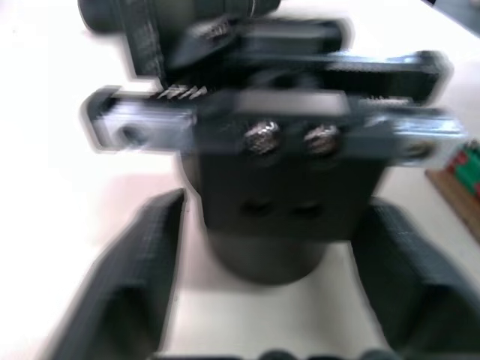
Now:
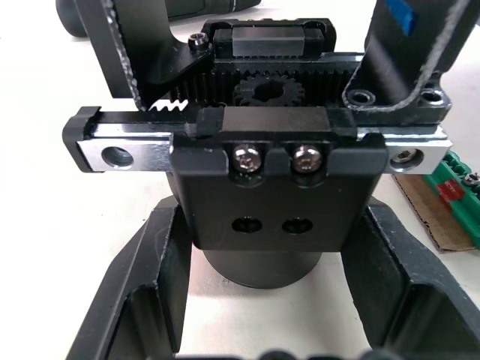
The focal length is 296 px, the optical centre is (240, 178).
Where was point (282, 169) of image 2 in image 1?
moved
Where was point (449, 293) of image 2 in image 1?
on the gripper
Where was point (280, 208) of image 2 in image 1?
moved
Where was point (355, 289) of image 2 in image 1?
on the gripper
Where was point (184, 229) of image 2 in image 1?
on the gripper
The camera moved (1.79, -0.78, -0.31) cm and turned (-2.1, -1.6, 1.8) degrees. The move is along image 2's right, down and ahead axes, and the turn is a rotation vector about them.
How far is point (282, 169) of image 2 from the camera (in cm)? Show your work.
Match in image 1: it moved, so can't triangulate
Depth by eye ~ 5.6 cm
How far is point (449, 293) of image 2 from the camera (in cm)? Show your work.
Match in image 1: it moves with the camera, so can't triangulate
Depth by eye ~ 5.4 cm
